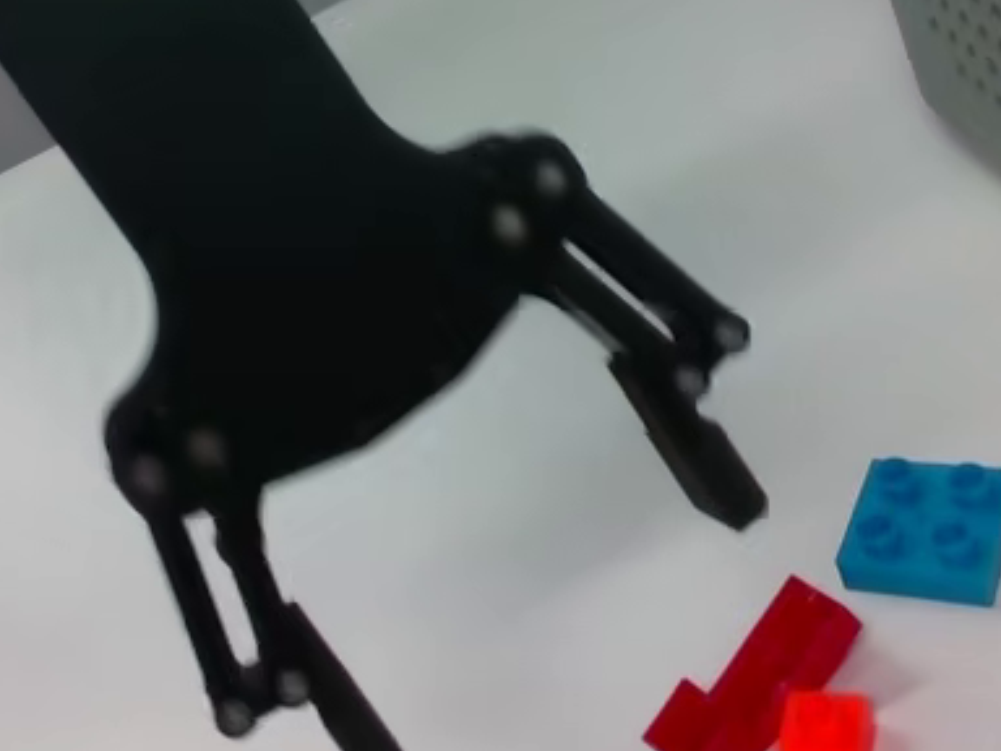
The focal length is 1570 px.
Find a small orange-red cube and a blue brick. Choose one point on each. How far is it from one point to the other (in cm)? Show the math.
Small orange-red cube: pixel (825, 739), depth ≈ 31.3 cm
Blue brick: pixel (929, 530), depth ≈ 33.9 cm
Offset across the image ≈ 4.6 cm
Depth offset = 33.9 - 31.3 = 2.6 cm
Total distance = √(offset across the image² + depth offset²) = √(4.6² + 2.6²) = 5.3 cm
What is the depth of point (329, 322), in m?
0.270
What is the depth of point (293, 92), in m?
0.260
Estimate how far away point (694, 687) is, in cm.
32.9
